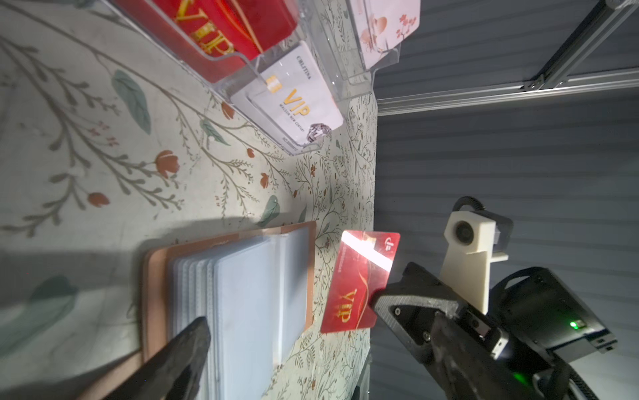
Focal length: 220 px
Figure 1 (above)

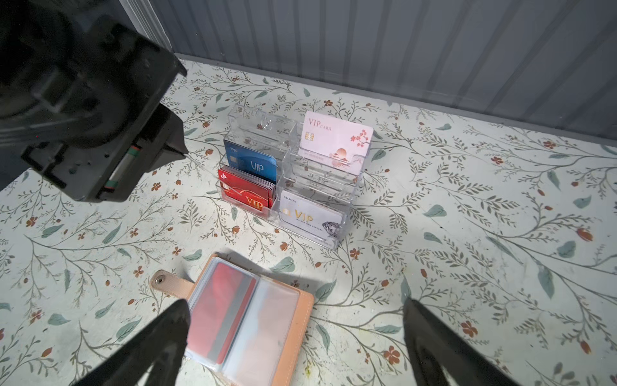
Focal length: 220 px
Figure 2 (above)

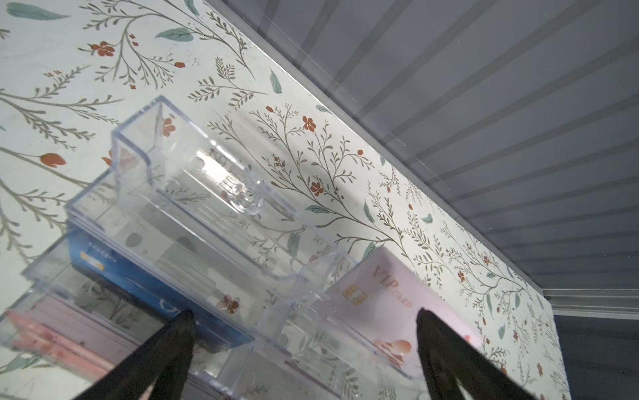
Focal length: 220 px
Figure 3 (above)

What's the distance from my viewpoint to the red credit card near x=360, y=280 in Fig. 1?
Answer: 18.1 centimeters
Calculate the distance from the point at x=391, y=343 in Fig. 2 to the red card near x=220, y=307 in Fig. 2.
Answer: 19.6 centimeters
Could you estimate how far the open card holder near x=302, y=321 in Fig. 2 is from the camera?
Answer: 22.8 centimeters
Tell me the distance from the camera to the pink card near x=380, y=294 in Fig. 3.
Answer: 11.6 centimeters
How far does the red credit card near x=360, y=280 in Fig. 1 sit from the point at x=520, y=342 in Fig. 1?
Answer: 19.8 centimeters
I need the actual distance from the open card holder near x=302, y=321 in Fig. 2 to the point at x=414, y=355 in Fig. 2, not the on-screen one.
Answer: 16.2 centimeters
